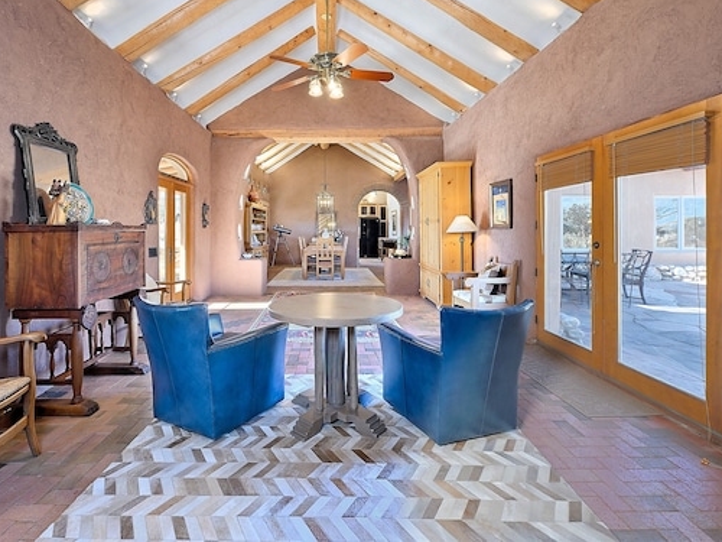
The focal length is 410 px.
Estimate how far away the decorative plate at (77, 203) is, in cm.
280.9
